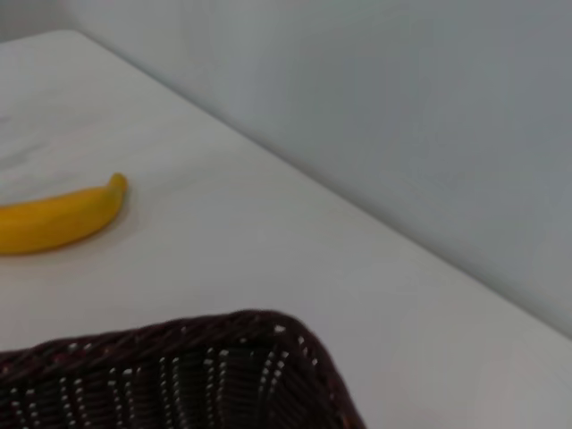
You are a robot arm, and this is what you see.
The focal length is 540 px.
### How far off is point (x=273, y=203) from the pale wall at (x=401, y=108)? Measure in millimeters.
Approximately 152mm.

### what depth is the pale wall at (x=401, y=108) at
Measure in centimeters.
Approximately 44.1cm.

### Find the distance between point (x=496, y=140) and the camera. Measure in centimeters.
Approximately 40.6cm.

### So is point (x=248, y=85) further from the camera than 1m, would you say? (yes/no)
No.

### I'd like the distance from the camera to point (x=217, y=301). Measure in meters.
Approximately 0.418m.

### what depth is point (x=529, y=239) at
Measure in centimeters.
Approximately 43.5cm.

